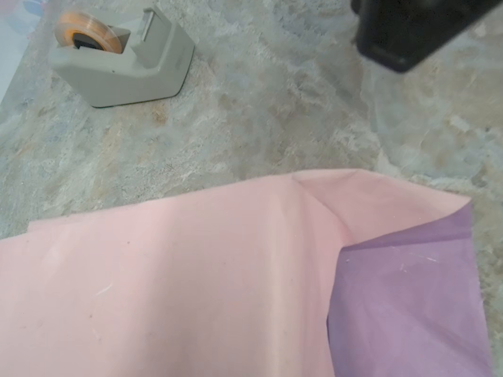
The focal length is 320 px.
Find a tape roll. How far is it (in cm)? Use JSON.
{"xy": [78, 28], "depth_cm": 24.3}
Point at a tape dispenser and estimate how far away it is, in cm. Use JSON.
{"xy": [122, 62], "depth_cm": 24.5}
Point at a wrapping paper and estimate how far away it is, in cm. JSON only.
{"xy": [129, 305], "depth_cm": 11.3}
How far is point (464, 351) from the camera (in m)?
0.131
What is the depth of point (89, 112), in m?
0.306
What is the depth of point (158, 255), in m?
0.115
